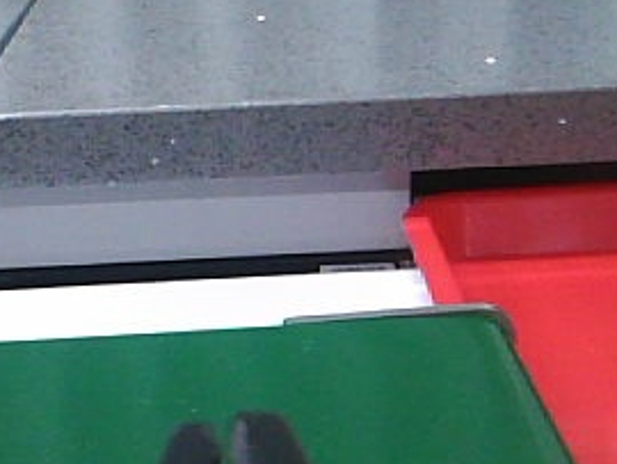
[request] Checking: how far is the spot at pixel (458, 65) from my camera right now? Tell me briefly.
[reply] From the lens, the spot at pixel (458, 65) is about 57.7 cm away.
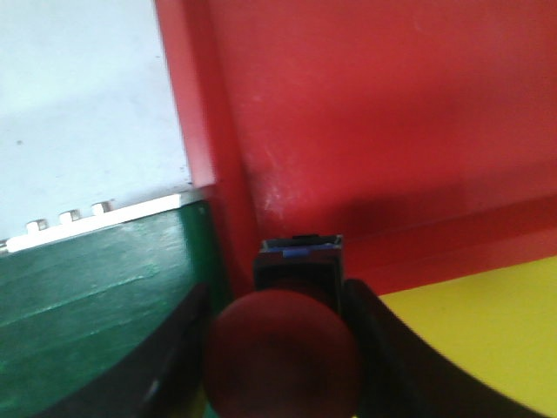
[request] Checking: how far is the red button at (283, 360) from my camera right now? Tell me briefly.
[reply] From the lens, the red button at (283, 360) is about 8.5 cm away.
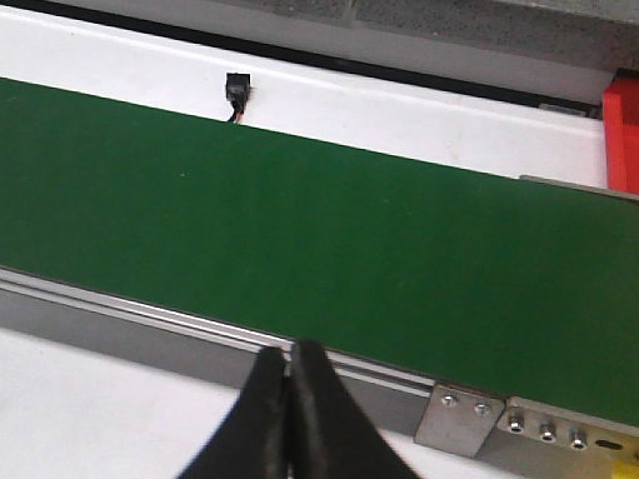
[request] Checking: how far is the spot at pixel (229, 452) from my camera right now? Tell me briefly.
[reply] From the lens, the spot at pixel (229, 452) is about 7.8 cm away.
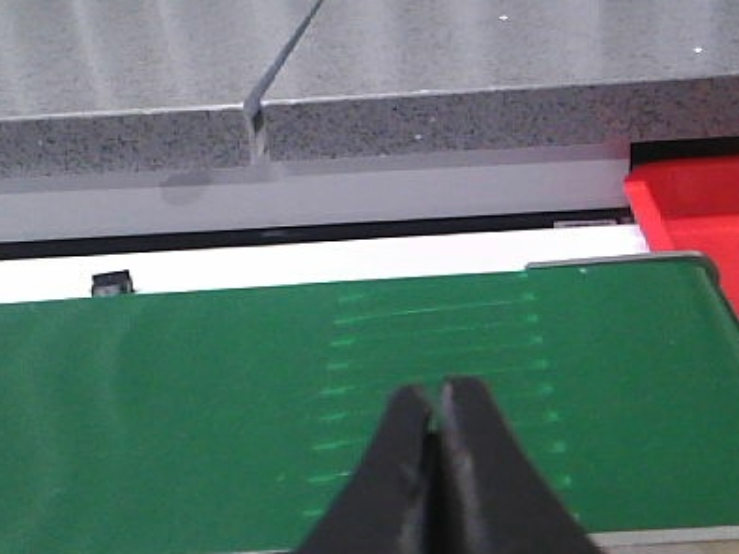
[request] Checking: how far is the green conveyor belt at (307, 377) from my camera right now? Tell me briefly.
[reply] From the lens, the green conveyor belt at (307, 377) is about 33.7 cm away.
